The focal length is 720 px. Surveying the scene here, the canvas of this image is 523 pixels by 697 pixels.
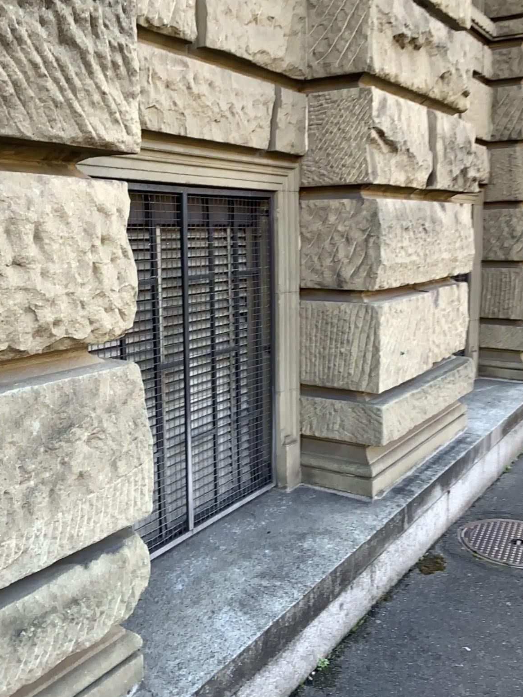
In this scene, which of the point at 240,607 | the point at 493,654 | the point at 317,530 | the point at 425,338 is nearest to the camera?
the point at 240,607

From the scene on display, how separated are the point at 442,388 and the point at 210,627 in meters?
2.26

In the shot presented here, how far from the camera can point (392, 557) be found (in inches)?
133

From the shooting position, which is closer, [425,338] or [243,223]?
[243,223]

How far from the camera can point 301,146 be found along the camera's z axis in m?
3.41

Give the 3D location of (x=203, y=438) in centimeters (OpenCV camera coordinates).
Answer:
(-26, 40, 323)

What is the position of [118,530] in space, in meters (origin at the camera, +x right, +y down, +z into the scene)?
(-0.40, 0.50, 2.02)

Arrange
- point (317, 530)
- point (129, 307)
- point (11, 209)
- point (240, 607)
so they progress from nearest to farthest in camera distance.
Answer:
1. point (11, 209)
2. point (129, 307)
3. point (240, 607)
4. point (317, 530)

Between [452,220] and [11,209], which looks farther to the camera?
[452,220]

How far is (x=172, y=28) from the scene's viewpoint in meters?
2.50

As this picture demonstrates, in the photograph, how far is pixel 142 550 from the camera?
2.06 meters

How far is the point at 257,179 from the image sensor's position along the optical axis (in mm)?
3238

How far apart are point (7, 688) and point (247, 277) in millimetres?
2144

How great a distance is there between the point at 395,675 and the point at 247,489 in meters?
1.18

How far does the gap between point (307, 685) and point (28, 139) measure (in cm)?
216

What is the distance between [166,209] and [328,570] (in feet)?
5.15

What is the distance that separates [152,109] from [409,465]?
2.33m

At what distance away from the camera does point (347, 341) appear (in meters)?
3.53

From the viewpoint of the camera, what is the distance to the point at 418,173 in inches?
147

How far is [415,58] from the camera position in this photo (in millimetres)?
3655

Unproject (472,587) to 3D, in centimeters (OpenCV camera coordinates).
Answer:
(99, 112, 341)

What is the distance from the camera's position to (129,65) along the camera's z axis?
183 cm
